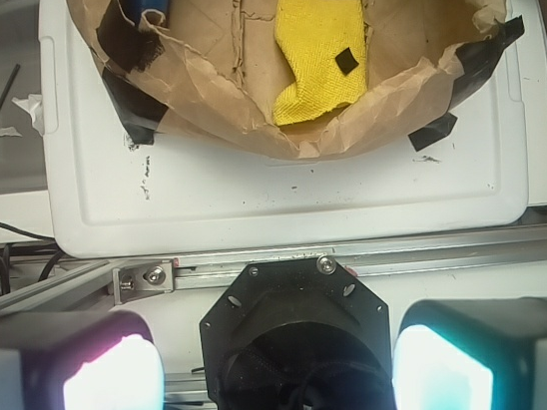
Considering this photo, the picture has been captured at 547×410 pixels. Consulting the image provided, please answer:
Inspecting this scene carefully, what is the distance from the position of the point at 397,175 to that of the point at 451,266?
0.317 ft

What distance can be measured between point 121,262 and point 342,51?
25.3 cm

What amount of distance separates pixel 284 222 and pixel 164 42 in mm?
175

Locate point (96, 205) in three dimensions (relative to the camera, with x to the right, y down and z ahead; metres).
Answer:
(-0.158, 0.000, 0.286)

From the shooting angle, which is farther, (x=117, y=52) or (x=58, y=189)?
(x=58, y=189)

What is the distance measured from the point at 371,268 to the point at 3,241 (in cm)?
36.1

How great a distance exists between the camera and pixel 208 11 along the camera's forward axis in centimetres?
27.2

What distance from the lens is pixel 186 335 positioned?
0.29 metres

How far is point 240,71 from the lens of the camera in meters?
0.27

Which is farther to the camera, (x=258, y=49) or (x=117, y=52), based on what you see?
(x=258, y=49)

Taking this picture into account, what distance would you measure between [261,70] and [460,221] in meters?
0.22

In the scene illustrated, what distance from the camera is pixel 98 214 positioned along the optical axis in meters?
0.29

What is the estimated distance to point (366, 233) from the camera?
287 mm

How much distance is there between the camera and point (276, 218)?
0.29m

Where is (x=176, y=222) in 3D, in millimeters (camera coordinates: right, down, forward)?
(-85, 16, 287)

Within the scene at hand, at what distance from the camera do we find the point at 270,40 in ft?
0.90

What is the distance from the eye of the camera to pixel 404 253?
0.29 metres

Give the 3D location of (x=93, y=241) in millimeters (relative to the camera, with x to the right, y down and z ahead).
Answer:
(-161, 33, 286)

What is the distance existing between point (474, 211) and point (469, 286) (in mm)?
68

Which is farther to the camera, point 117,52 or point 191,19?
point 191,19

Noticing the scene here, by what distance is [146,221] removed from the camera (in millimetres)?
287
